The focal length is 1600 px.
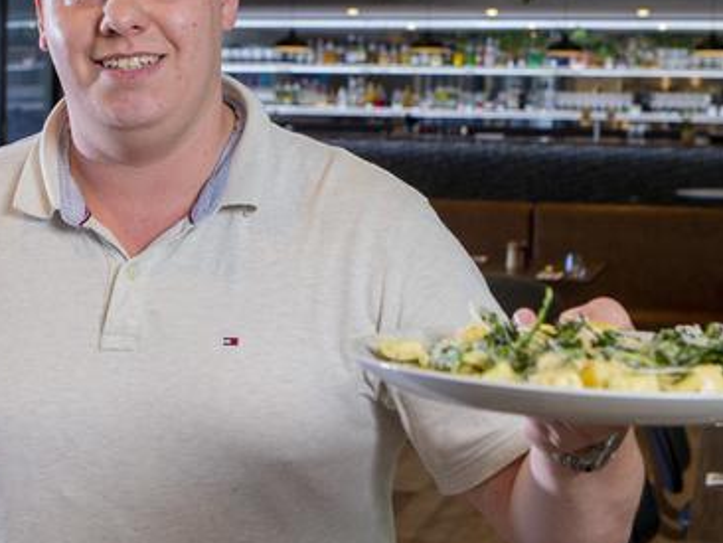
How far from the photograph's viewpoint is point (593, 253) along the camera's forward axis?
1108 centimetres

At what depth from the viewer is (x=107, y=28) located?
1.61 m

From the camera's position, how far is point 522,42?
18.7 m

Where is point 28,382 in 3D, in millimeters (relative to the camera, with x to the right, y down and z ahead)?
(-342, 114, 1639)

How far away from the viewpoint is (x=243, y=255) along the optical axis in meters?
1.69

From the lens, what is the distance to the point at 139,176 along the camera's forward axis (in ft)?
5.70

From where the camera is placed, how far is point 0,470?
1.64m

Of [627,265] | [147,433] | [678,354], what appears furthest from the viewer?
[627,265]

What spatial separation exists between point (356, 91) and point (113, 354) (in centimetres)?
1725

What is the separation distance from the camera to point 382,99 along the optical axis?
18616 millimetres

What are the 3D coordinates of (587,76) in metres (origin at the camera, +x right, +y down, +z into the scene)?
(2.59, -2.25, 18.49)

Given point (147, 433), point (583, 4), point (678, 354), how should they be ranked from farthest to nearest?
point (583, 4), point (147, 433), point (678, 354)

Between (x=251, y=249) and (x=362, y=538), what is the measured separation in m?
0.32

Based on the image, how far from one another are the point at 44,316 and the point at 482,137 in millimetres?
15425

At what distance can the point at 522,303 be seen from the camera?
7.60 meters

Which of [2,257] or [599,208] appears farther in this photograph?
[599,208]

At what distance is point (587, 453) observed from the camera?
1.45 metres

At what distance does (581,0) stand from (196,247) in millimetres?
16220

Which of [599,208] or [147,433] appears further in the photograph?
[599,208]

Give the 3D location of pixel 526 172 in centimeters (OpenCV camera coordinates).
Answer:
(163, -98, 1590)

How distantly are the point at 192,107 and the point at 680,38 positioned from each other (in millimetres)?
17683

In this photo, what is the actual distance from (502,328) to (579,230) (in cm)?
980

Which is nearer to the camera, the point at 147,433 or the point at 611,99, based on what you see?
the point at 147,433
